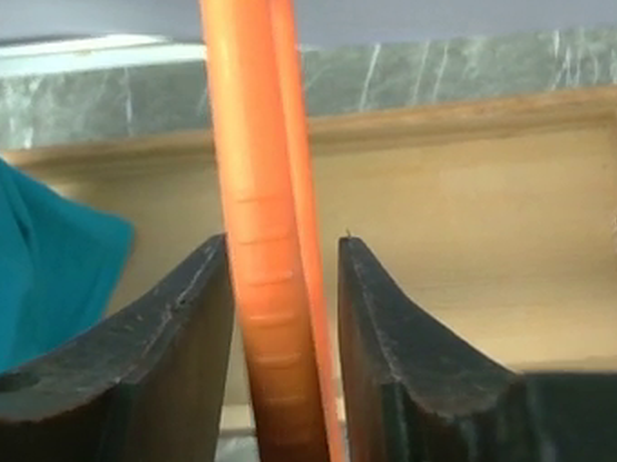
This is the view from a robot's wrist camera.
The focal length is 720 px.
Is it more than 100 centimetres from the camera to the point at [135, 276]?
No
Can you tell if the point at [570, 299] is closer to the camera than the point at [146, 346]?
No
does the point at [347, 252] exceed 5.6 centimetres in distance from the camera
Yes
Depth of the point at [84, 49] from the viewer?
68.9 centimetres
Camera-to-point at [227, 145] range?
11.4 centimetres
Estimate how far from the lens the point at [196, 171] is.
61.7 centimetres
